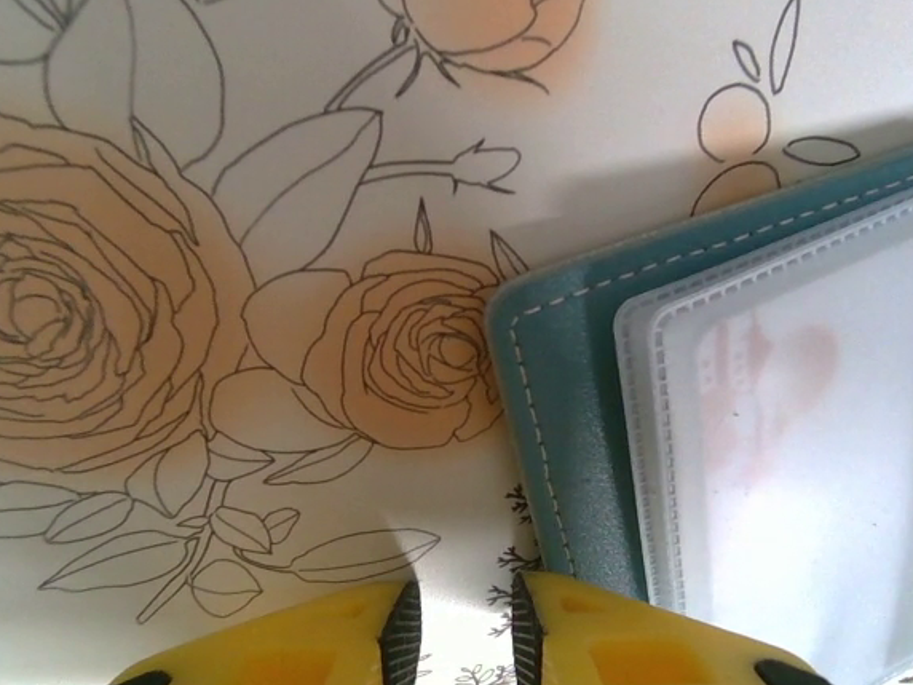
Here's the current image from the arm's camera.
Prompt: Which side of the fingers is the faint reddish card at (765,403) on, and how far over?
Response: 37 millimetres right

